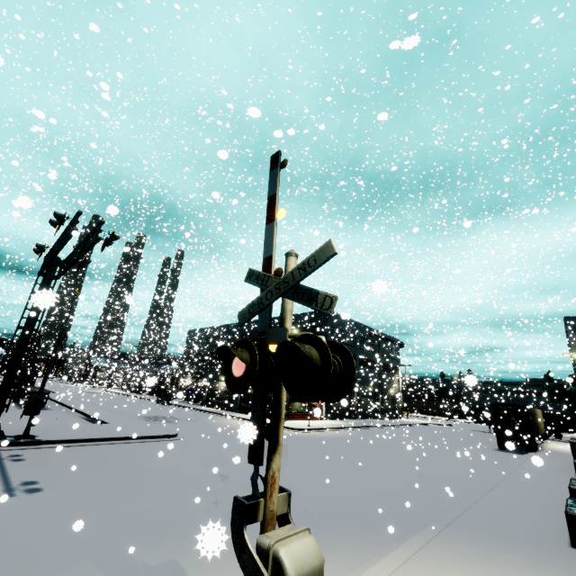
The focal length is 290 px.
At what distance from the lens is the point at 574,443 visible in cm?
1719

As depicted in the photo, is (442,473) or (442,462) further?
(442,462)

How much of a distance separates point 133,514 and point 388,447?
64.3 ft

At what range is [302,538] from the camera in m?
3.08

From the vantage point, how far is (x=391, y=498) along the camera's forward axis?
10812 millimetres

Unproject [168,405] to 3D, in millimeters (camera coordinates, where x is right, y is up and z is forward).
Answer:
(-17352, -17090, 41906)

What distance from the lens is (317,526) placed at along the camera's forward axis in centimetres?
801

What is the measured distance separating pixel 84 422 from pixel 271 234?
26353mm

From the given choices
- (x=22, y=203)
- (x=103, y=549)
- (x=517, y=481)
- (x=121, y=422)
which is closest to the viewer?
(x=22, y=203)

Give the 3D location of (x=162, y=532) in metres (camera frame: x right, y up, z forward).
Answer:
(-3.03, -5.90, 6.96)

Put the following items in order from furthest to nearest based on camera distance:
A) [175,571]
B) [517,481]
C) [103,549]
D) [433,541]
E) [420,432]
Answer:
1. [420,432]
2. [517,481]
3. [433,541]
4. [103,549]
5. [175,571]

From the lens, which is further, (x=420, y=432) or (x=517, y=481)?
(x=420, y=432)

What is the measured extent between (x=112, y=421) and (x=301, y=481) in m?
16.4

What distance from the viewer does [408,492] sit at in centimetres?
1163

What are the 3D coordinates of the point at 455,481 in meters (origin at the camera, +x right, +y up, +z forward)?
(8.11, -9.38, 13.92)

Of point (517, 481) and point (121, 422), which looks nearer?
point (517, 481)

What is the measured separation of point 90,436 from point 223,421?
15.1m

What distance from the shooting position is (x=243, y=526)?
3086 millimetres

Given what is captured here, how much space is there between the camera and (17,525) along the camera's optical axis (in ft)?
22.0

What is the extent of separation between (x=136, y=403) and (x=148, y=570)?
41.0 meters

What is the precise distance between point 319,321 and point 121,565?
1471 inches

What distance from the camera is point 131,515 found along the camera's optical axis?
7688 mm

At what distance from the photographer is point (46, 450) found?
517 inches
